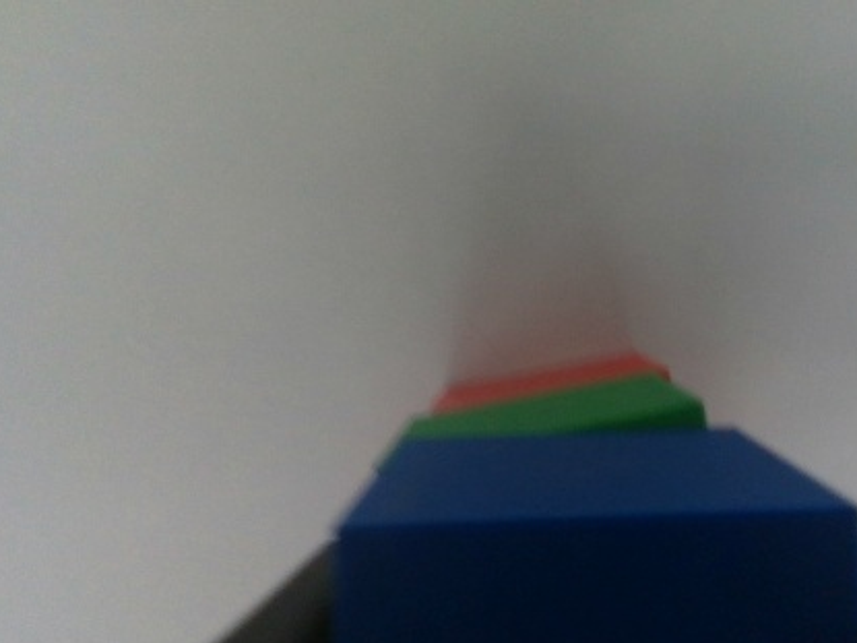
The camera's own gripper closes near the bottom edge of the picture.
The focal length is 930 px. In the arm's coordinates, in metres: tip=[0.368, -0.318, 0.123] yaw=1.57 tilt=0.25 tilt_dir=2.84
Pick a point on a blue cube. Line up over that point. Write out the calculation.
Blue cube: pixel (597, 582)
Spot straight below the gripper: (579, 616)
Gap right in the image ≈ 0.000 m
Gap up in the image ≈ 0.013 m
Image right, in the arm's axes = (cos(yaw), sin(yaw)) = (cos(1.57), sin(1.57)) = (0.001, 1.000)
Image up, in the arm's axes = (-sin(yaw), cos(yaw)) = (-1.000, 0.001)
Move = gap right * image right + gap up * image up = 0.000 * (0.001, 1.000) + 0.013 * (-1.000, 0.001) = (-0.013, 0.000) m
Target = tip + move = (0.368, -0.318) + (-0.013, 0.000) = (0.355, -0.318) m
Length of the move = sqrt((-0.013)^2 + 0.000^2) = 0.013 m
Lined up to begin with (within 0.02 m)? 0.013 < 0.02, so yes
